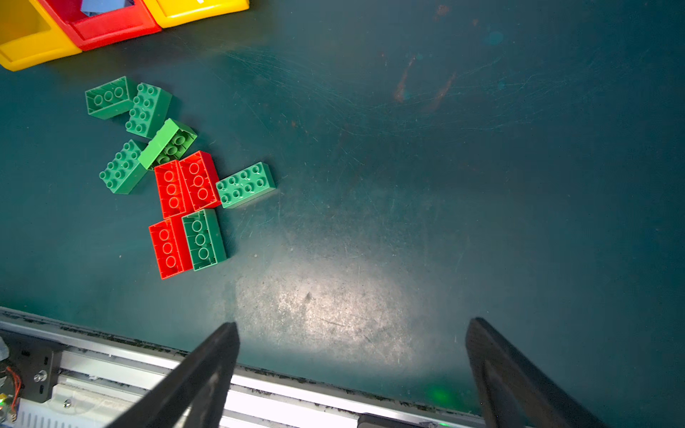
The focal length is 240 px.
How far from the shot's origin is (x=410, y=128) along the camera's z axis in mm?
284

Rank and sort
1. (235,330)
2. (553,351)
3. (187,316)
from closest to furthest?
(235,330) < (553,351) < (187,316)

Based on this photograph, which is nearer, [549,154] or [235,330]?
[235,330]

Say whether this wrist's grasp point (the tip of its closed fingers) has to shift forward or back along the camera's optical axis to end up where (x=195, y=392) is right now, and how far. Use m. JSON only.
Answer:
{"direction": "back", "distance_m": 0.019}

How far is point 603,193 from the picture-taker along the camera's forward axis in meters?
0.254

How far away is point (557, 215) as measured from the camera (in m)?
0.259

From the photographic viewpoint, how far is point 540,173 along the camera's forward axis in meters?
0.263

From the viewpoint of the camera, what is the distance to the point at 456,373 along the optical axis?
0.860 ft

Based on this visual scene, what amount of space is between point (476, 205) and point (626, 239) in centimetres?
15.0

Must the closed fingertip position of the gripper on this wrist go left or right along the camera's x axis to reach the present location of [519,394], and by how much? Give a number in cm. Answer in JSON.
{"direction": "right", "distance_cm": 4.9}

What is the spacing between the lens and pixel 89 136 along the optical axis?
34.2 centimetres

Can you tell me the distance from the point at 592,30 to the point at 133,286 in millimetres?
626

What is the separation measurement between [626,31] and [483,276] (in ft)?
0.965

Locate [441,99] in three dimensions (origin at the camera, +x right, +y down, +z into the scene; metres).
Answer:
(0.115, -0.110, 0.282)

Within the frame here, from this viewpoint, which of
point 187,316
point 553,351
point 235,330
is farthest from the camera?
point 187,316

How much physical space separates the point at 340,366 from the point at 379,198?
0.189 meters

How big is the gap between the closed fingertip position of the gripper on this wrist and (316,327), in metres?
0.213

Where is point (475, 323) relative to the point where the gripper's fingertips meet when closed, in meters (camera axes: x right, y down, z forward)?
(0.051, -0.006, -0.003)

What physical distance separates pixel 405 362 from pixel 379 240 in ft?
0.428

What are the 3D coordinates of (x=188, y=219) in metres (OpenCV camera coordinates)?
(-0.189, 0.022, 0.294)

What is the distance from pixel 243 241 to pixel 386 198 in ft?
0.607

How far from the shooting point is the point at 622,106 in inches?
10.10

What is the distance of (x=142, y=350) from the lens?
311 millimetres

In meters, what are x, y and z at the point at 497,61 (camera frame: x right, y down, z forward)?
(0.177, -0.149, 0.276)

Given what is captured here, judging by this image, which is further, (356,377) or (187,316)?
(187,316)

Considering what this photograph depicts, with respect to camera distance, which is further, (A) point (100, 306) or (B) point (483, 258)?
(A) point (100, 306)

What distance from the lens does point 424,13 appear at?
29.0cm
